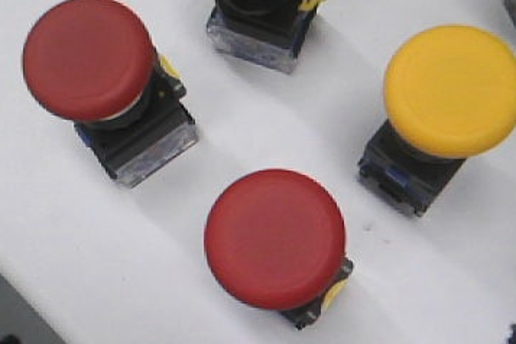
**To shift the view from the yellow button @ (453, 81) toward the red button @ (276, 229), should the camera pan left or right?**
Left

**Consider two statements: the red button @ (276, 229) is to the right of the yellow button @ (453, 81), and the red button @ (276, 229) is to the left of the yellow button @ (453, 81). Which statement holds, the first claim or the second claim?**
The second claim

